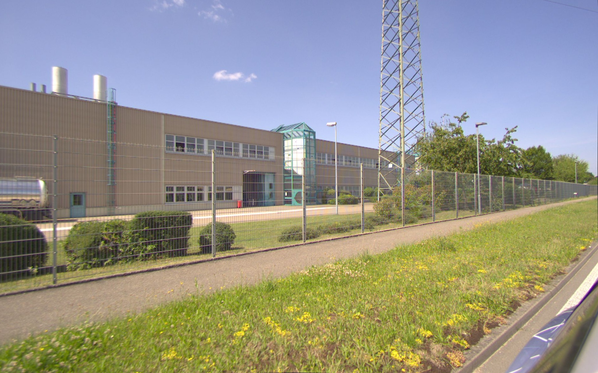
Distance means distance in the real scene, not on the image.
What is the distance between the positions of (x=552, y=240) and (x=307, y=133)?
42079 mm

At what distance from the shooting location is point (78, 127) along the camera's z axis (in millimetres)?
27606

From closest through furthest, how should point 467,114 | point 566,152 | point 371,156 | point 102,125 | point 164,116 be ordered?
point 467,114
point 102,125
point 164,116
point 371,156
point 566,152

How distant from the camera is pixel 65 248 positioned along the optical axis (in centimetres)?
775

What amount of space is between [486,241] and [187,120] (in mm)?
33102

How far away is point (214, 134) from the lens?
37.2 m

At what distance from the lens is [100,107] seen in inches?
1136

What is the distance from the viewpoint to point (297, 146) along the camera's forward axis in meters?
49.9

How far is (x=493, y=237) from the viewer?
8.35m

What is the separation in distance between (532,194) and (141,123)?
35.5 meters

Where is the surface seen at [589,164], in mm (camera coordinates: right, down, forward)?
(48461, -2930, 50934)

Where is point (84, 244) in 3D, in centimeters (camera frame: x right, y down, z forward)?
(-507, 143, 744)

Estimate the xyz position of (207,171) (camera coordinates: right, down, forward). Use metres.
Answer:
(-10.30, -1.34, 36.49)

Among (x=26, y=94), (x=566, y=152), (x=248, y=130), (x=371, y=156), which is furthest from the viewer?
(x=566, y=152)

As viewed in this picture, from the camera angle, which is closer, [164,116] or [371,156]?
[164,116]

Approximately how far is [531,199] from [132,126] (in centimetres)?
3569

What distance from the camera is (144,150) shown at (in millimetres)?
31539

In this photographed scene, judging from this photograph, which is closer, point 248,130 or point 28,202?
point 28,202

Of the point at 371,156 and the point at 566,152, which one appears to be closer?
the point at 371,156

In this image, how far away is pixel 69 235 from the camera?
26.3ft

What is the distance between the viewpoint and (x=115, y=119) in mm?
29732

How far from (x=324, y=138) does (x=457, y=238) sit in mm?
45212

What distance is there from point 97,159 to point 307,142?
29.0m
